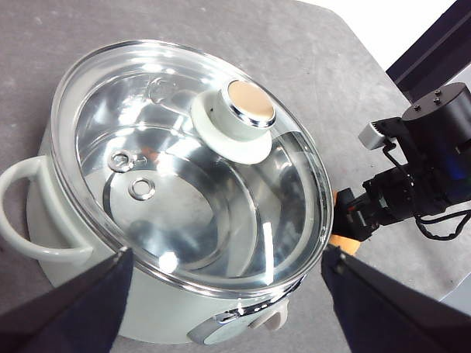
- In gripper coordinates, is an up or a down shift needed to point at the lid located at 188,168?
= down
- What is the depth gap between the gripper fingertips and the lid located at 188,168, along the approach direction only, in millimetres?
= 281
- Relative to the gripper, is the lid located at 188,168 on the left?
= yes
